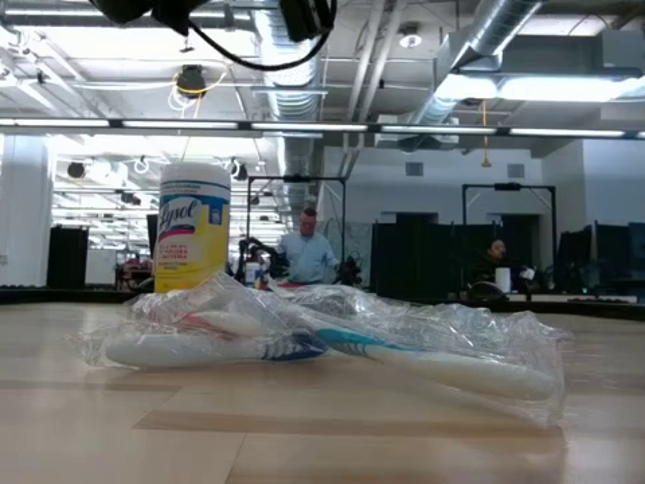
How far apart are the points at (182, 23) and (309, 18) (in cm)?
13.6
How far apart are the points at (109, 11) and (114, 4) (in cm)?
1.4
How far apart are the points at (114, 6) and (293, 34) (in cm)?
17.7
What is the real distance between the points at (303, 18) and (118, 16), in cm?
19.2
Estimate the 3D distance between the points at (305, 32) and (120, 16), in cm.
19.2
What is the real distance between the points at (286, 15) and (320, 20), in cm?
3.0
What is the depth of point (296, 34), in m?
0.349
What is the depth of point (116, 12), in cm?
40.8
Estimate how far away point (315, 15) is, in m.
0.361
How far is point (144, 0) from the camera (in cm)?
41.1
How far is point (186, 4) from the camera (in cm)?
39.9
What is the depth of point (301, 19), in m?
0.341
